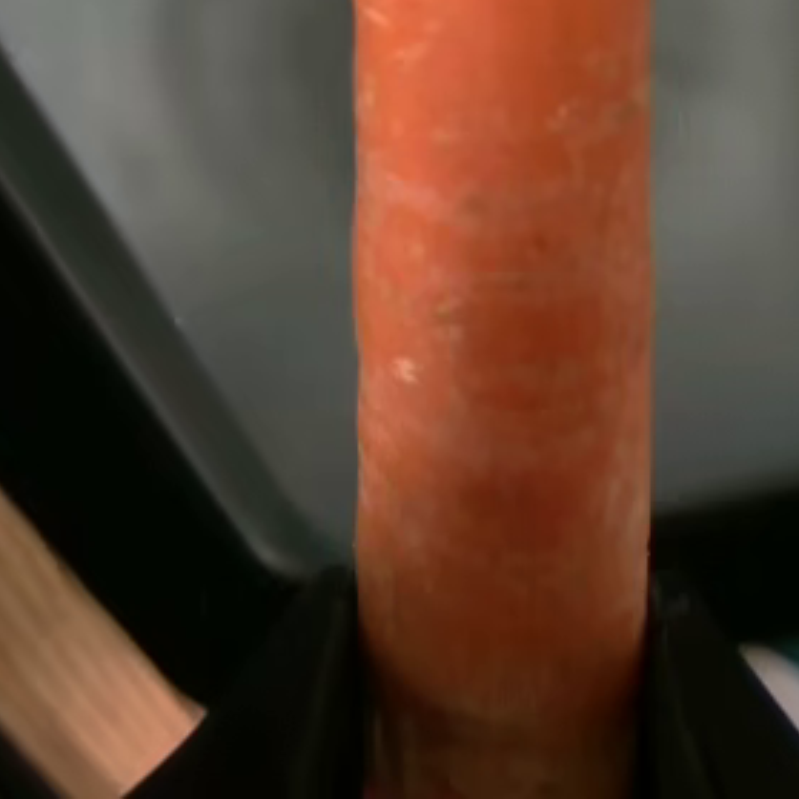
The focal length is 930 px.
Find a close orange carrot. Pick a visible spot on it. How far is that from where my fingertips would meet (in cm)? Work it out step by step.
Where the fingertips would meet: pixel (489, 616), depth ≈ 9.5 cm
Close orange carrot: pixel (502, 284), depth ≈ 7.1 cm
Forward = object depth - fingertip depth = 7.1 - 9.5 = -2.4 cm
Right of the fingertips ≈ 0.1 cm
Down from the fingertips ≈ -3.4 cm
Straight-line distance = √(forward² + right² + down²) = √((-2.4)² + 0.1² + (-3.4)²) = 4.2 cm
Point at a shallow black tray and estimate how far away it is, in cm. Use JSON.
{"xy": [156, 55], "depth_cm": 17.8}
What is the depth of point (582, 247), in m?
0.07
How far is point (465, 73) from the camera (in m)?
0.07
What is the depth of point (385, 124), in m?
0.07
